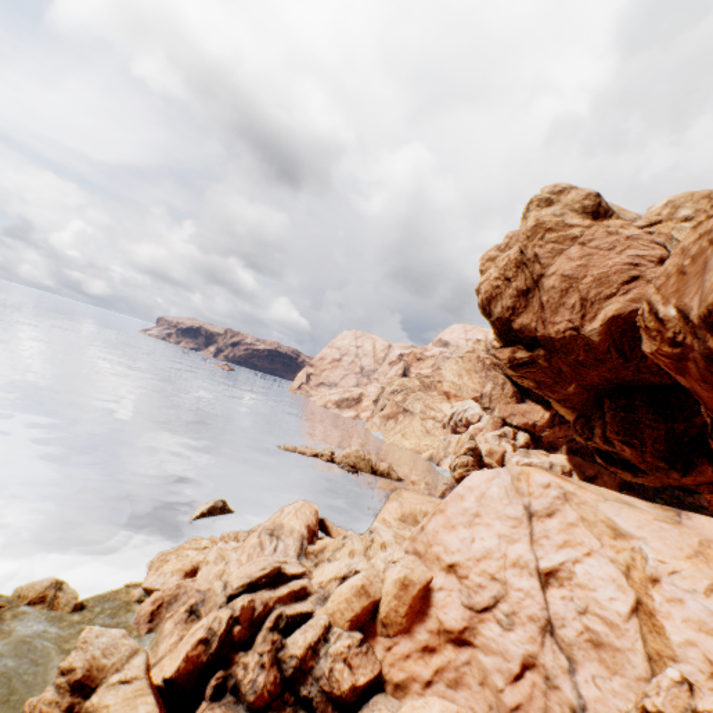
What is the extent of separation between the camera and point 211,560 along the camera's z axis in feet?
58.8

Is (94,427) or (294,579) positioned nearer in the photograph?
(294,579)

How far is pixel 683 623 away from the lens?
9.90 metres

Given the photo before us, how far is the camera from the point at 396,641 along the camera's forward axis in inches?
530

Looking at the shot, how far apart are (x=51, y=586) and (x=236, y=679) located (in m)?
9.71

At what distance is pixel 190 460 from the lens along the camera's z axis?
135 ft

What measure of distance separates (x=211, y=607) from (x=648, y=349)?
16.2m

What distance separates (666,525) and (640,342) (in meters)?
28.6

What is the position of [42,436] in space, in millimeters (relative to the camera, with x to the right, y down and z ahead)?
(-25516, 6605, 35590)

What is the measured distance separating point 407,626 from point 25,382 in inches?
2190

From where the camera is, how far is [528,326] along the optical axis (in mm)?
42652

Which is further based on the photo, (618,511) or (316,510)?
(316,510)

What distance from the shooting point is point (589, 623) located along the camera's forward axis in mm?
11453

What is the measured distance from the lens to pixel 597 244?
131 feet

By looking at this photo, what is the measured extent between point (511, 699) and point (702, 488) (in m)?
38.0

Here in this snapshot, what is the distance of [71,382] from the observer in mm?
59016

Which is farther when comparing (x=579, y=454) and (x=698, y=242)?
(x=579, y=454)

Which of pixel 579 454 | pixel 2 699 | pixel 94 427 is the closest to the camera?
pixel 2 699

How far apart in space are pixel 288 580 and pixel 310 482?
1240 inches

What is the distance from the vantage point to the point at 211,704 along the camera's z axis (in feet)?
40.0

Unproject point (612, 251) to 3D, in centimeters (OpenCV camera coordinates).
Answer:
(2192, -891, 3843)

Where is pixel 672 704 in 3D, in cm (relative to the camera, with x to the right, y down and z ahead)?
(681, 752, 934)

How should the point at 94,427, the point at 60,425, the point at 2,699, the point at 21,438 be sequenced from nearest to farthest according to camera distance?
the point at 2,699 → the point at 21,438 → the point at 60,425 → the point at 94,427
